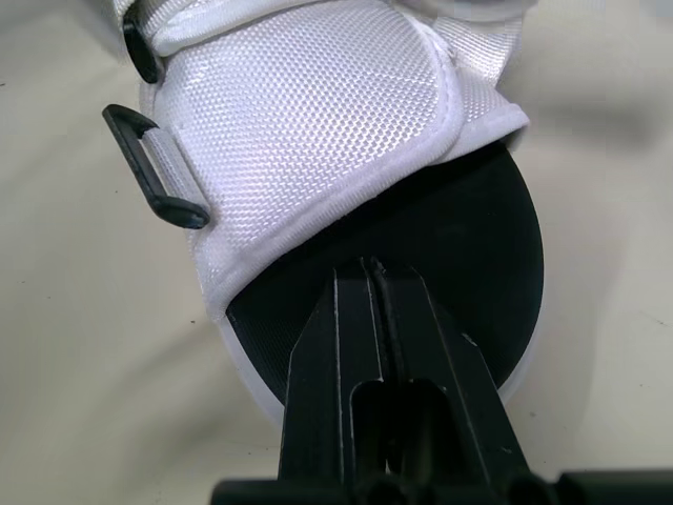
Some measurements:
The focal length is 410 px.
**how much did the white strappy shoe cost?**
Can't tell the shoe's price from a photo.

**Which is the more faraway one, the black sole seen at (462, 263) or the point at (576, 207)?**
point at (576, 207)

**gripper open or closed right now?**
Closed, or very nearly

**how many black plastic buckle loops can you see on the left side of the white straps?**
Two

